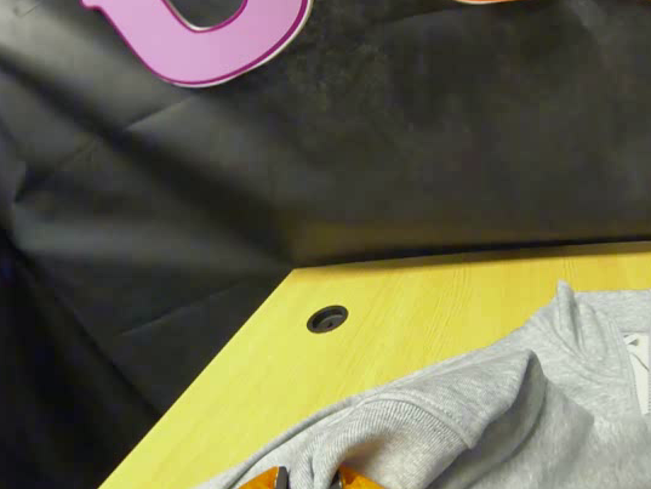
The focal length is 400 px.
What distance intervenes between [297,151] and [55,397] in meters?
0.679

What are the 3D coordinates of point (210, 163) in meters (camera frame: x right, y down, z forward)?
(-0.141, -0.119, 0.465)

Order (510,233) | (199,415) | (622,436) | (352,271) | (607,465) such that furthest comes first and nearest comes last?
(352,271) > (510,233) > (199,415) > (622,436) > (607,465)

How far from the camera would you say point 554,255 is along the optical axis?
1.325 feet

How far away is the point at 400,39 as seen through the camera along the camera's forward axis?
1.141ft

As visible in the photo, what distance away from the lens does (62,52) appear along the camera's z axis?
40.7cm

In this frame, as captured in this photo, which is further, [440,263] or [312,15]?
[440,263]

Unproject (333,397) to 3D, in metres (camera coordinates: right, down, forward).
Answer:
(0.009, 0.152, 0.320)

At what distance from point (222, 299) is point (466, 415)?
47.8 cm

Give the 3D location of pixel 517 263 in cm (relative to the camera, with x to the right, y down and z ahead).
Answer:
(22.5, 1.8, 42.0)

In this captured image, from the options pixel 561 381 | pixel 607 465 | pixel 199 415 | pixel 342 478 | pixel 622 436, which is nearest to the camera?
pixel 342 478

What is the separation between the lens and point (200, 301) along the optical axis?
556mm

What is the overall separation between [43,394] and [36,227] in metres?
0.366

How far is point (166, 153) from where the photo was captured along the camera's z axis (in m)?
0.469

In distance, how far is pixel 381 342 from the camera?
37.2 centimetres

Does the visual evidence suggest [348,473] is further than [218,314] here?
No

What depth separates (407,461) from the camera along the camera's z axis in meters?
0.112

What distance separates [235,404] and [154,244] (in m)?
0.303

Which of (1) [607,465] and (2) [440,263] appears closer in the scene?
(1) [607,465]

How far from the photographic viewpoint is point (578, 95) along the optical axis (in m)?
0.304

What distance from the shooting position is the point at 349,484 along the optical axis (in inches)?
4.09

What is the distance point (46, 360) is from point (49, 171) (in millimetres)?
412

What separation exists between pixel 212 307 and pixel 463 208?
38.6 cm
